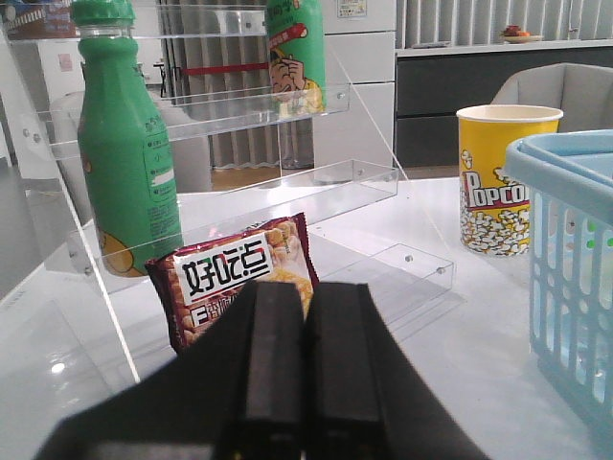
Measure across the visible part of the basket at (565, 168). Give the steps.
True size ≈ 20.4 cm
Opposite edges: (558, 134), (558, 389)
Size in the image = 389 - 134 = 255 px
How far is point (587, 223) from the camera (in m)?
0.31
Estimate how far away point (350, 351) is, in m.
0.09
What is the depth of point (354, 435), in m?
0.07
